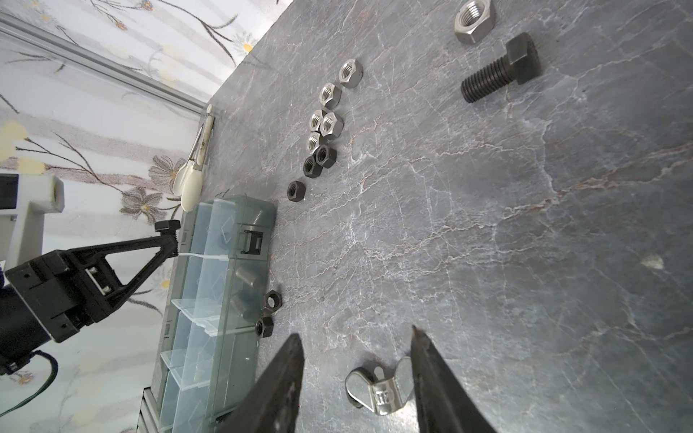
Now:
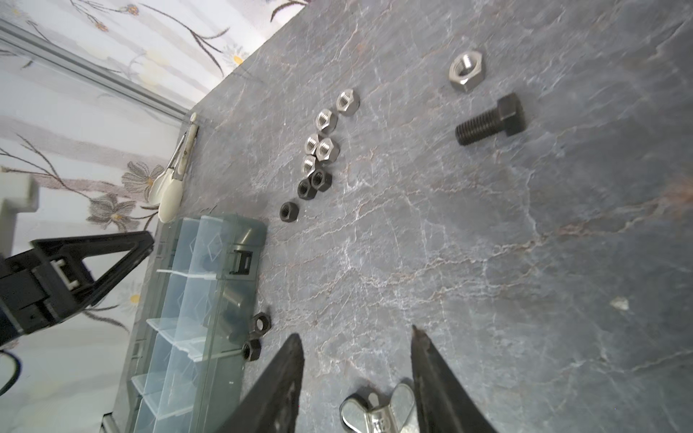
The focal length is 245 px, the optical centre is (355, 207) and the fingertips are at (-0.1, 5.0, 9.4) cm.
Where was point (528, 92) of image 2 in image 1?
[544, 33]
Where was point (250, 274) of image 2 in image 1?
[261, 254]
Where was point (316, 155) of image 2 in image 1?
[320, 131]
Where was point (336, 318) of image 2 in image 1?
[343, 293]
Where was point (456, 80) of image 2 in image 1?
[462, 31]
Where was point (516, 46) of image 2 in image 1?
out of view
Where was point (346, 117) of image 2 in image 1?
[350, 89]
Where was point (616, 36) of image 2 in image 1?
out of view
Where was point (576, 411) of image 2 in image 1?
[598, 383]
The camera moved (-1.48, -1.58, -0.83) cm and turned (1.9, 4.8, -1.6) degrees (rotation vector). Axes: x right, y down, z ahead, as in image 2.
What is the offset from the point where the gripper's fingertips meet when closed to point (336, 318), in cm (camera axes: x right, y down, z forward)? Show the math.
Same point in image 1: (343, 293)
Lens distortion: small
With the camera's turn undone = (343, 293) rotated by (-1.9, -4.8, 1.6) degrees = (319, 302)
Shift in x = 319 - 336 = -17 px
Pixels from centre = 319 - 355 = -36 px
Depth = (focal length * move right - pixels from centre * move ahead) / shift = (245 * (-1.48) - (-36) * (-0.83)) / (-17) = (-362.6 - 29.88) / (-17) = -392.48 / (-17) = 23.1 cm
Right of the camera ~ -1.7 cm
Down from the camera ~ 9.8 cm
Offset = (right, down, depth) - fingertips = (-1.7, 9.8, 23.1) - (-0.1, 5.0, 9.4) = (-1.6, 4.8, 13.7) cm
Is that point where the fingertips would close? no
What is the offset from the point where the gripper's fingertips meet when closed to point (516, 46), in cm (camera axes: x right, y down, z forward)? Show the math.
Same point in image 1: out of view, so can't triangulate
Estimated depth ~ 18.0 cm
Right of the camera ~ 11.8 cm
Down from the camera ~ -11.1 cm
Offset = (right, down, depth) - fingertips = (11.8, -11.1, 18.0) - (-0.1, 5.0, 9.4) = (11.9, -16.1, 8.6) cm
Is that point where the fingertips would close? no
